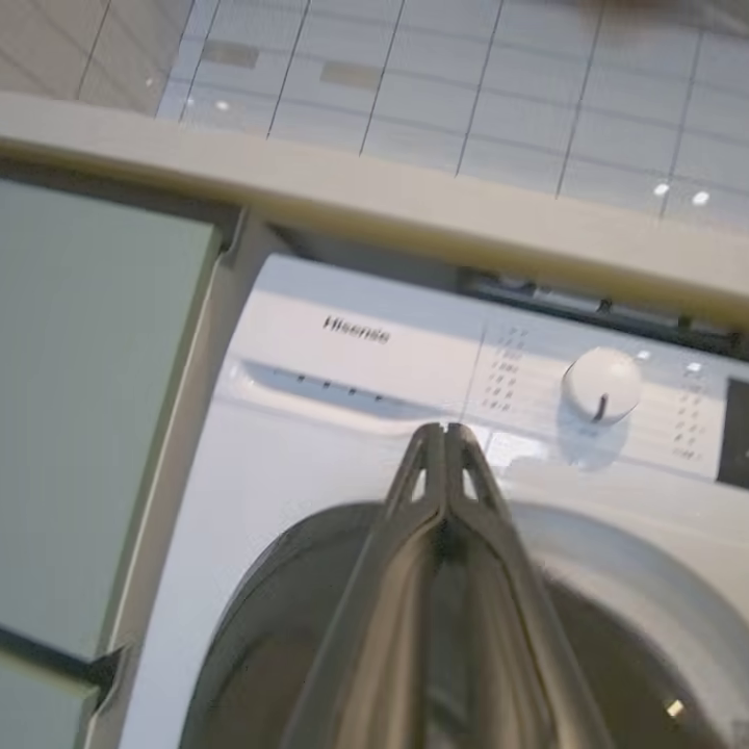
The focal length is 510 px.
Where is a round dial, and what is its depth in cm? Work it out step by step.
Position in the image: (600, 383)
Edge pixels: (577, 412), (632, 357)
Span in the image = √((632 - 577)² + (412 - 357)²) = 78 px
True span ≈ 5.5 cm
Distance = focal length × true span / span in the image = 510 × 5.5 / 78 = 36.0 cm
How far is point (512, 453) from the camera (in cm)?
36.8
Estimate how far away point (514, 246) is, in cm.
35.5
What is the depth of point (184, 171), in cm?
36.8
